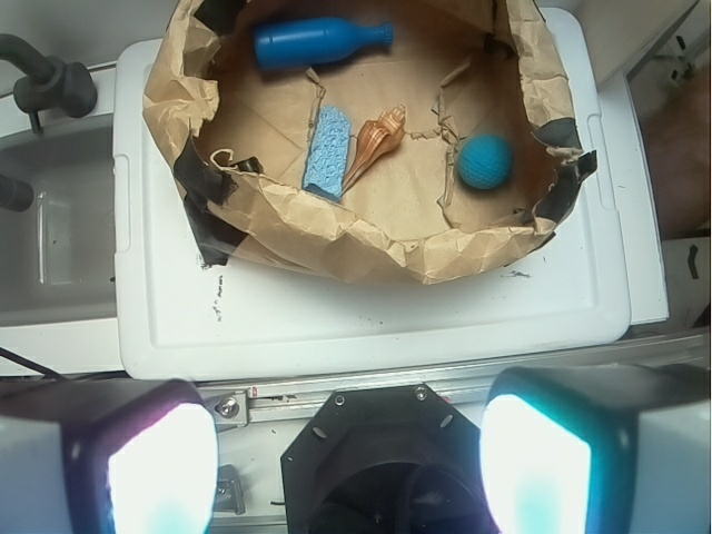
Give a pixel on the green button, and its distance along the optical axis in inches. This image doesn't seem to have a green button in it.
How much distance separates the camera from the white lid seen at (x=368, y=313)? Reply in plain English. The white lid seen at (x=368, y=313) has a depth from the camera of 11.0 inches.
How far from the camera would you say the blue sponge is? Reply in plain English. The distance from the camera to the blue sponge is 10.6 inches.
